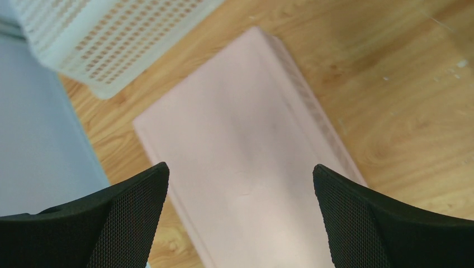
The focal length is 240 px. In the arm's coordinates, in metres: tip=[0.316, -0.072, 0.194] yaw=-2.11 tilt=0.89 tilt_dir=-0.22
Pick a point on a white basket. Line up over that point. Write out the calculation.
White basket: pixel (99, 39)
Going straight down, the gripper lands at: (276, 151)
Gap right in the picture ≈ -0.240 m
Gap up in the picture ≈ 0.136 m
Picture right, in the arm's axes = (cos(yaw), sin(yaw)) = (cos(-2.11), sin(-2.11)) = (-0.513, -0.858)
Picture up, in the arm's axes = (-sin(yaw), cos(yaw)) = (0.858, -0.513)
Move = gap right × picture right + gap up × picture up = -0.240 × (-0.513, -0.858) + 0.136 × (0.858, -0.513) = (0.240, 0.136) m
New position = tip + move = (0.316, -0.072) + (0.240, 0.136) = (0.556, 0.064) m
Length of the move = √(0.240² + 0.136²) = 0.276 m
Lined up to begin with (within 0.02 m)? 0.276 ≥ 0.02, so no
